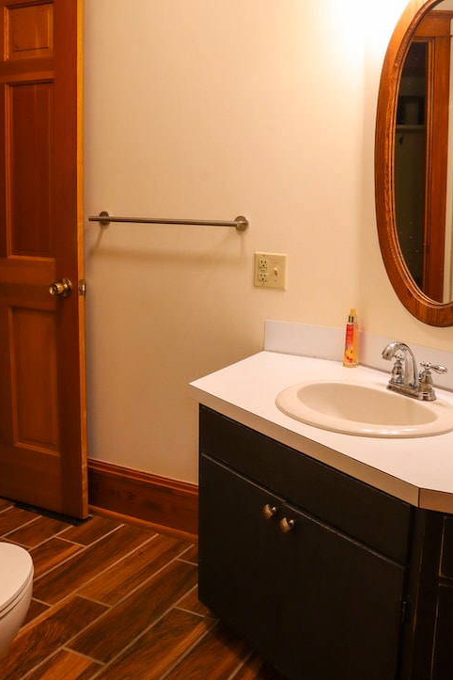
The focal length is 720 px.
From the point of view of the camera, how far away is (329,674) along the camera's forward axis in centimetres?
172

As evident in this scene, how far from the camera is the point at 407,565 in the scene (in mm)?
1487

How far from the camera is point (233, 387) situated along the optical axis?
206 cm

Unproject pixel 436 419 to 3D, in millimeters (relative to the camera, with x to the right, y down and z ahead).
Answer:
(509, 193, 1783)

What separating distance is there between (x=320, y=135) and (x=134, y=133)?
0.74 metres

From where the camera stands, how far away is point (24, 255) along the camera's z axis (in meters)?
2.82

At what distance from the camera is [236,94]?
7.94ft

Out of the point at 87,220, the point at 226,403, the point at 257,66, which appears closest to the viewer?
the point at 226,403

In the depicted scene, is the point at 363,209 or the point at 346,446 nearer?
the point at 346,446

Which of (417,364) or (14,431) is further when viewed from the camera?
(14,431)

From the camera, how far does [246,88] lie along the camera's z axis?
2395mm

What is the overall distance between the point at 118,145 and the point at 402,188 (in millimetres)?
1122

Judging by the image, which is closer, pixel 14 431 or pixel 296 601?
pixel 296 601

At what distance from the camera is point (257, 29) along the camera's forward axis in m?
2.34

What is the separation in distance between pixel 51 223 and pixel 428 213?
142cm

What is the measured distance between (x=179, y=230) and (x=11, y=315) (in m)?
0.80

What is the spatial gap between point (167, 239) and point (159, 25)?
29.7 inches

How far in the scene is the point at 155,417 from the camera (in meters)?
2.81

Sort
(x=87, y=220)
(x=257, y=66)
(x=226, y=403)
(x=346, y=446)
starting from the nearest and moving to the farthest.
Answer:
(x=346, y=446), (x=226, y=403), (x=257, y=66), (x=87, y=220)

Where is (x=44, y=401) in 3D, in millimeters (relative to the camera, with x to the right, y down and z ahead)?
(-733, 246, 2894)

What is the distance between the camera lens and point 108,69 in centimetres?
265

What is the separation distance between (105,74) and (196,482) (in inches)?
61.9

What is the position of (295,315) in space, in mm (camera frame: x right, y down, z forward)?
(231, -83, 2435)
